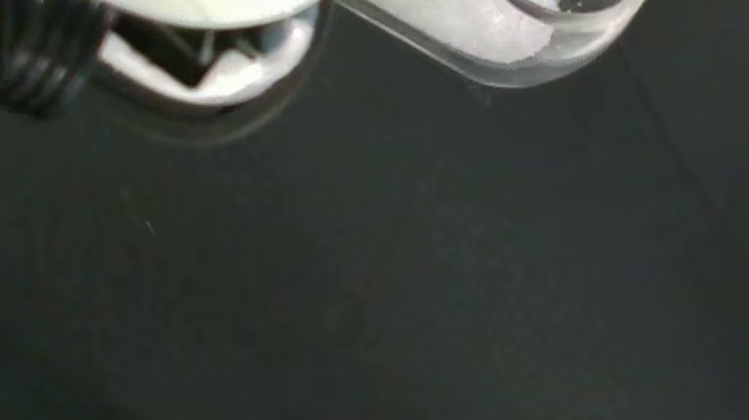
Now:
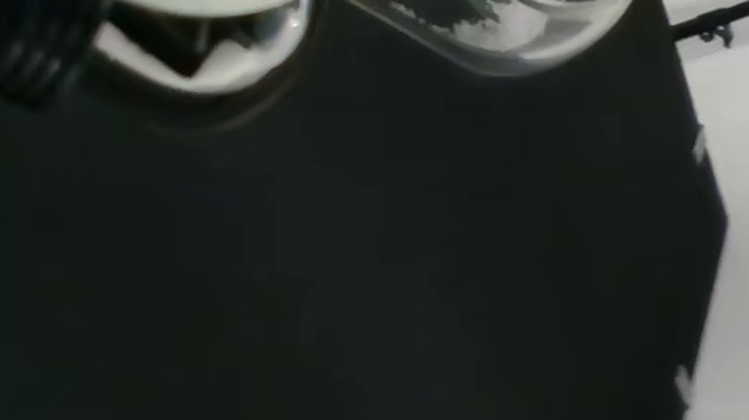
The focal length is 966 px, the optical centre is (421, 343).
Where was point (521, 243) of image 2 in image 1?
[629, 170]
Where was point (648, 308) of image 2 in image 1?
out of view
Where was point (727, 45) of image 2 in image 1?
out of view
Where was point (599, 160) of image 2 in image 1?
[699, 77]
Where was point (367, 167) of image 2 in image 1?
[460, 105]
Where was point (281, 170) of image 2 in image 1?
[374, 117]
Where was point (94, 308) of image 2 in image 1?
[208, 272]
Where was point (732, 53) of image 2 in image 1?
out of view
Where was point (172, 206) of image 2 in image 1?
[270, 164]
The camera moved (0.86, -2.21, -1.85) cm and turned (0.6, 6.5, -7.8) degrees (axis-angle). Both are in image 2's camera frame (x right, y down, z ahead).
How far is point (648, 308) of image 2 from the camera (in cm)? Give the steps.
Same point in image 1: out of view, so can't triangulate
Depth ≈ 86.9 cm
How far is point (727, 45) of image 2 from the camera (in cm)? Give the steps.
Same point in image 1: out of view, so can't triangulate
Depth ≈ 122.6 cm
